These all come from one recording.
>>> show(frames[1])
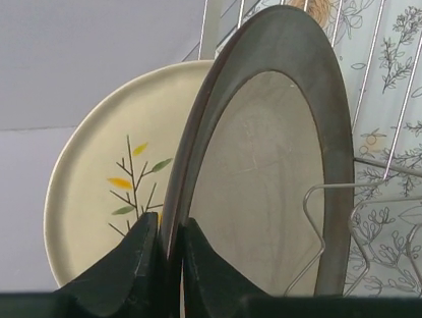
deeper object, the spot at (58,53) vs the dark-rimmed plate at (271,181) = the spot at (58,53)
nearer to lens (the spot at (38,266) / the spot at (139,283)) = the spot at (139,283)
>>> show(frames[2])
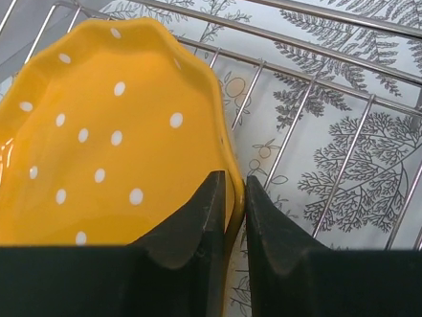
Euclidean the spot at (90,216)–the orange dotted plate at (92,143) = 0.040 meters
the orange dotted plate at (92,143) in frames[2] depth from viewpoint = 0.213 meters
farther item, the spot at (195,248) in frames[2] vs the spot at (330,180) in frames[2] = the spot at (330,180) in frames[2]
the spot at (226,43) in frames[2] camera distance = 0.227 meters
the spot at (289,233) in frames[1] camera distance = 0.230 meters
